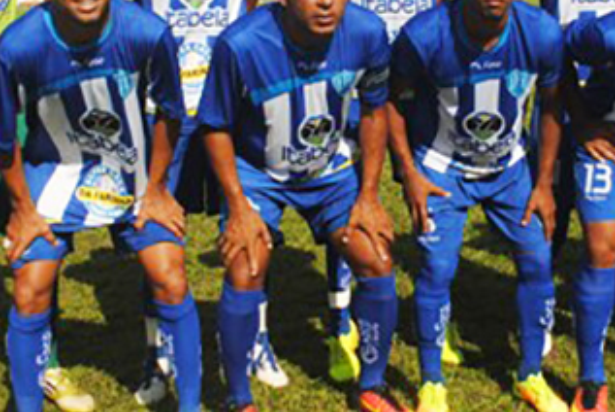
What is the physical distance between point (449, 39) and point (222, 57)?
1070 mm

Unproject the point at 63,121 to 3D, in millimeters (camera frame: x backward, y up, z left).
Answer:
(-4157, 376, 1071)

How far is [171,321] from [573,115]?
2.21m

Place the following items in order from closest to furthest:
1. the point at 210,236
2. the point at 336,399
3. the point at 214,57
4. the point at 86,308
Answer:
the point at 214,57 < the point at 336,399 < the point at 86,308 < the point at 210,236

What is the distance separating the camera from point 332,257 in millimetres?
5338

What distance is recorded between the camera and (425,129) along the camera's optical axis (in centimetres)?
466

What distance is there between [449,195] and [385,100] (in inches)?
22.2

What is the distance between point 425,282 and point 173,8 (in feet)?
6.46

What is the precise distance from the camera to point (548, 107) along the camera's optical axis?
4.54 metres

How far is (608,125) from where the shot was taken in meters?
4.59

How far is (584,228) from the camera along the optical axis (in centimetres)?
459

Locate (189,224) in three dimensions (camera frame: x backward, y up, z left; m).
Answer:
(-8.12, -0.14, 1.00)

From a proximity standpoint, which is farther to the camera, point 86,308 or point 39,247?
point 86,308

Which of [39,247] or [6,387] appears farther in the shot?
[6,387]

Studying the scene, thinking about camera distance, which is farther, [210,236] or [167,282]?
[210,236]

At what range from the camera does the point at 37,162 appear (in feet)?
14.0

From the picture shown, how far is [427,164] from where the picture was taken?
15.3ft

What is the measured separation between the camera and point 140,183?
4329 mm

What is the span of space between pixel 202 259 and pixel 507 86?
346 centimetres

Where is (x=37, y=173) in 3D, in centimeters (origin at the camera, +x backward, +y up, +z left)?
(-427, 15, 120)

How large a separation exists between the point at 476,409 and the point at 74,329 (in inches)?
103

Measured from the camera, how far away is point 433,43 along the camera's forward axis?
14.3 ft

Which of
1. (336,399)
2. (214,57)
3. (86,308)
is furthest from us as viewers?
(86,308)
